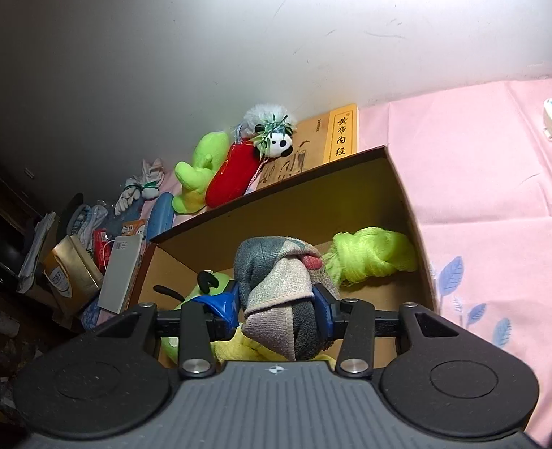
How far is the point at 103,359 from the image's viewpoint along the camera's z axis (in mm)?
51

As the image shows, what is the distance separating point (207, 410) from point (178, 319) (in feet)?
0.15

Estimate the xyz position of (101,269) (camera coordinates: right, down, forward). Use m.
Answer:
(-0.528, 0.136, 0.685)

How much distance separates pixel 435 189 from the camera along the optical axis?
29.0cm

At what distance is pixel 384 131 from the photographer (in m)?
0.40

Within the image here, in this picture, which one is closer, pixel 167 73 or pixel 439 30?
pixel 439 30

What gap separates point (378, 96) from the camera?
1.433 ft

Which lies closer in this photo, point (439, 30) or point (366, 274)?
point (366, 274)

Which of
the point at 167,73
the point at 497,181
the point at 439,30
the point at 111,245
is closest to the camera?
the point at 497,181

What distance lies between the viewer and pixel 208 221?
327 mm

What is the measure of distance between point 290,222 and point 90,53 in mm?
662

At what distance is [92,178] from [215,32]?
85.4 cm

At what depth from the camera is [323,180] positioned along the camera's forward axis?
266 mm

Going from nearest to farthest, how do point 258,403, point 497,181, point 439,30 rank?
point 258,403 < point 497,181 < point 439,30

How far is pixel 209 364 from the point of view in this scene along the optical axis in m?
0.06

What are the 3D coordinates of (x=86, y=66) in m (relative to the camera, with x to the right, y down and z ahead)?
(-0.506, -0.418, 0.488)

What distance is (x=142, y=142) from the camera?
69.7 cm

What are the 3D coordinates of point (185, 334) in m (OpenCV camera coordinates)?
(-0.026, 0.032, 0.070)

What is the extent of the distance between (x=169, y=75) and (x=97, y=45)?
233 millimetres

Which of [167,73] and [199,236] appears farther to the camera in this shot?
[167,73]

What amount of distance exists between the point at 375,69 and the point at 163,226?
1.756 feet

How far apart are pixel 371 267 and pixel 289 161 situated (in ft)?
0.91

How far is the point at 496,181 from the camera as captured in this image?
0.24m
